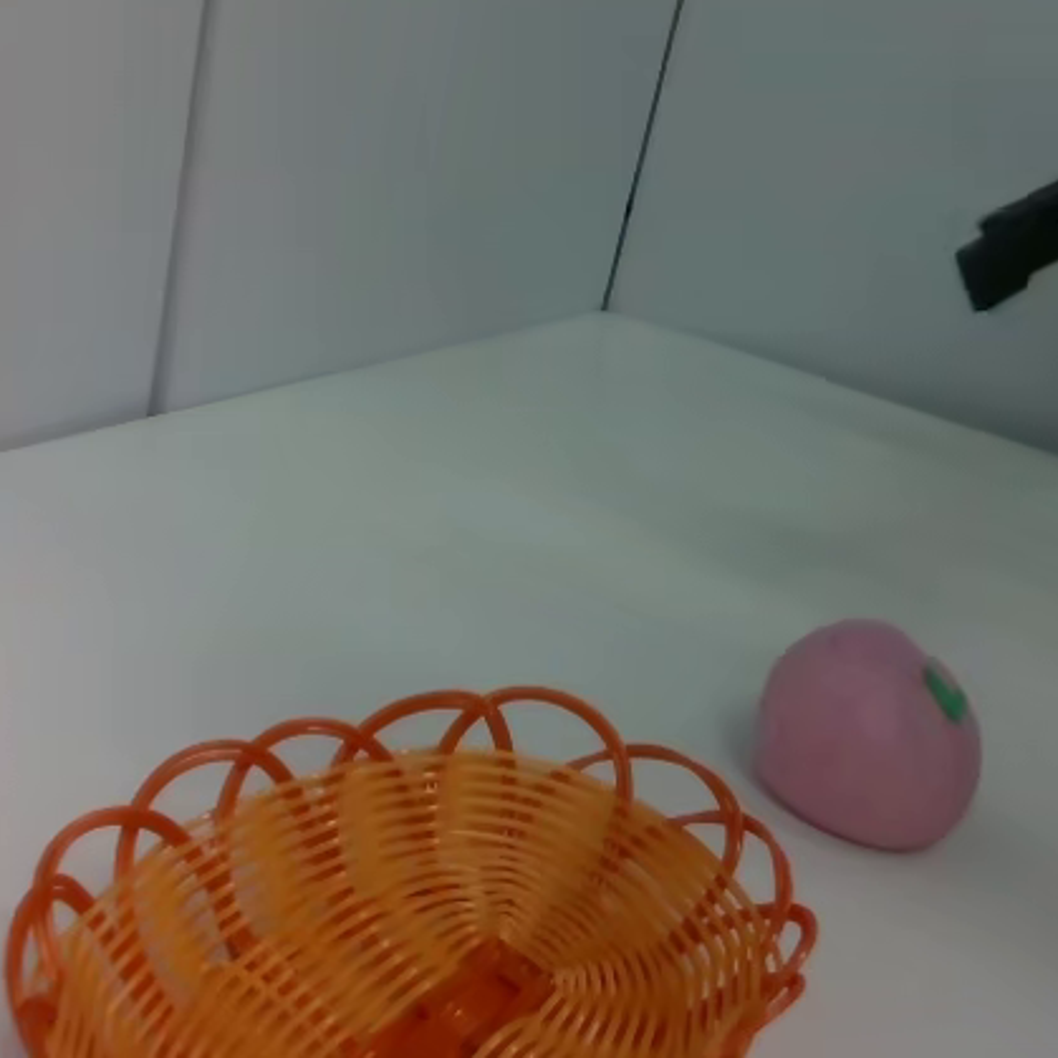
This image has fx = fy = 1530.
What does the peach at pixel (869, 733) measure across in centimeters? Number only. 6.2
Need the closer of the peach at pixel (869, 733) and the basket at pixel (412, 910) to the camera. basket
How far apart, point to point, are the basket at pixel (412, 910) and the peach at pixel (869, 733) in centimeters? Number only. 14.2
